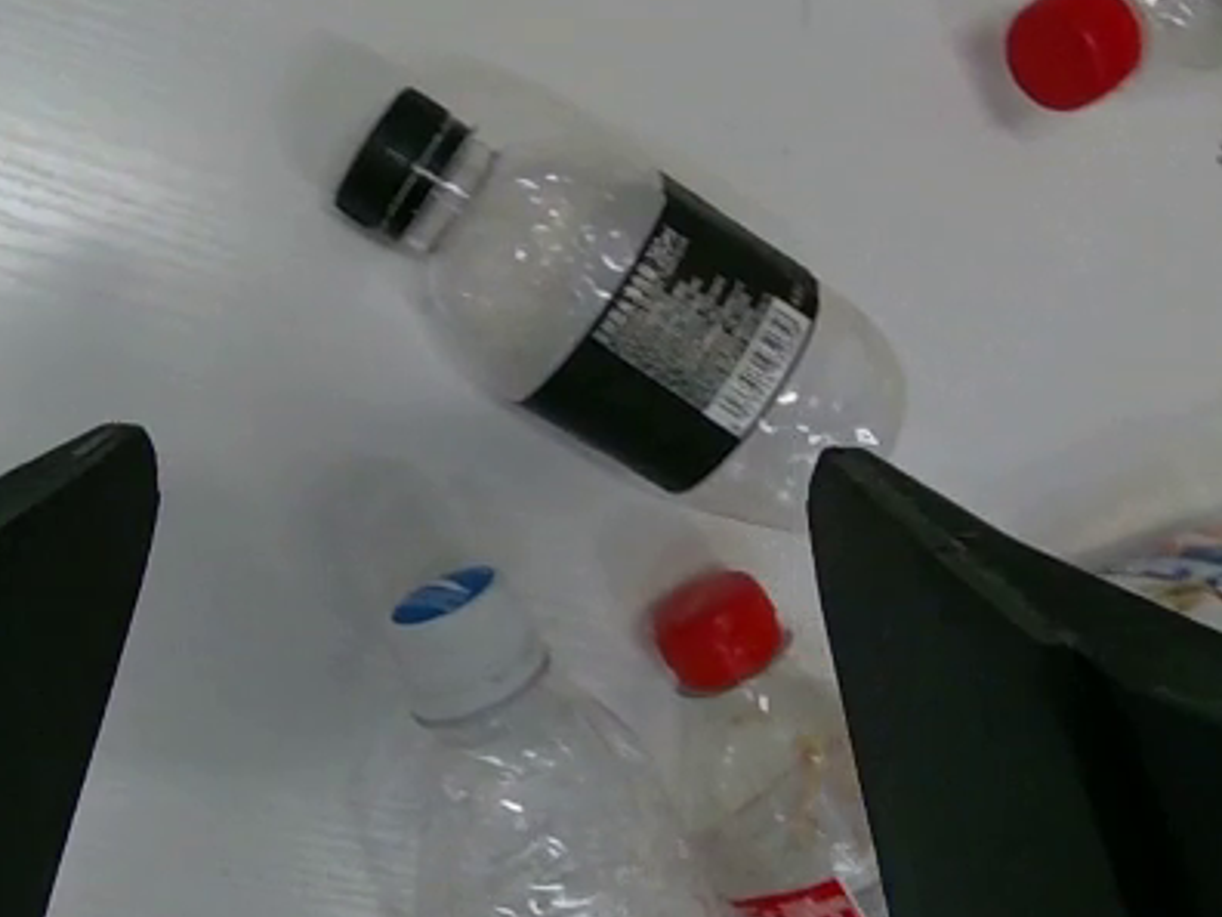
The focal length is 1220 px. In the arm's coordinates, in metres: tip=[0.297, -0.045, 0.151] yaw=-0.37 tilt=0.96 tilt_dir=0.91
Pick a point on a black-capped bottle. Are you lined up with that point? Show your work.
Black-capped bottle: at (624, 319)
Spot straight below the gripper: (276, 407)
Error right in the picture: about 0.061 m
Error up in the picture: about 0.020 m
Picture right, in the arm's axes = (cos(yaw), sin(yaw)) = (cos(-0.37), sin(-0.37)) = (0.932, -0.362)
Picture up, in the arm's axes = (-sin(yaw), cos(yaw)) = (0.362, 0.932)
Move = error right * picture right + error up * picture up = 0.061 * (0.932, -0.362) + 0.020 * (0.362, 0.932) = (0.064, -0.003) m
Target = tip + move = (0.297, -0.045) + (0.064, -0.003) = (0.361, -0.048) m
Length of the move = sqrt(0.064^2 + (-0.003)^2) = 0.064 m
Lined up (within 0.02 m)? 0.064 >= 0.02, so no
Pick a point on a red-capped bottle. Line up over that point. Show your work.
Red-capped bottle: at (773, 813)
Spot straight below the gripper: (276, 407)
Error right in the picture: about 0.114 m
Error up in the picture: about -0.098 m
Picture right, in the arm's axes = (cos(yaw), sin(yaw)) = (cos(-0.37), sin(-0.37)) = (0.932, -0.362)
Picture up, in the arm's axes = (-sin(yaw), cos(yaw)) = (0.362, 0.932)
Move = error right * picture right + error up * picture up = 0.114 * (0.932, -0.362) + (-0.098) * (0.362, 0.932) = (0.071, -0.133) m
Target = tip + move = (0.297, -0.045) + (0.071, -0.133) = (0.368, -0.178) m
Length of the move = sqrt(0.071^2 + (-0.133)^2) = 0.151 m
Lined up before moving (within 0.02 m)? 0.151 >= 0.02, so no
